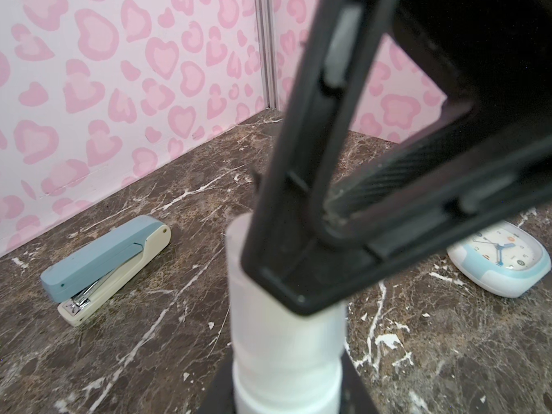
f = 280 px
- the blue-and-cream stapler est. width: 6.7 cm
- the blue-and-cream stapler camera distance: 32.9 cm
